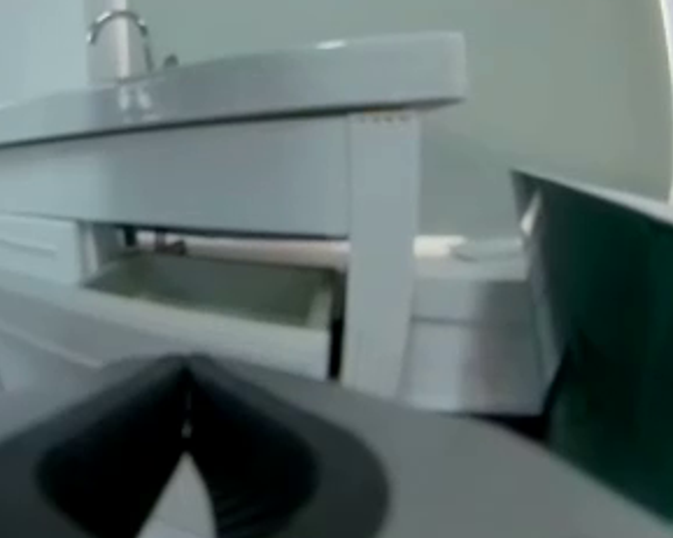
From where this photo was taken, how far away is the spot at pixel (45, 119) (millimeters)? ~248 millimeters
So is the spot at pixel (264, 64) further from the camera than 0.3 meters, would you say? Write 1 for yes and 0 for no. 0
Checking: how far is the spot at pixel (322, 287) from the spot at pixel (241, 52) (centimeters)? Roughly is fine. ~76 centimeters
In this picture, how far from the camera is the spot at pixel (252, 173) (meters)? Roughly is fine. ~0.27 meters
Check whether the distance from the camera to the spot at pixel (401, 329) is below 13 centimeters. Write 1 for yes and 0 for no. 0
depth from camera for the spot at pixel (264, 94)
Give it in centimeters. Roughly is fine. ~24 centimeters
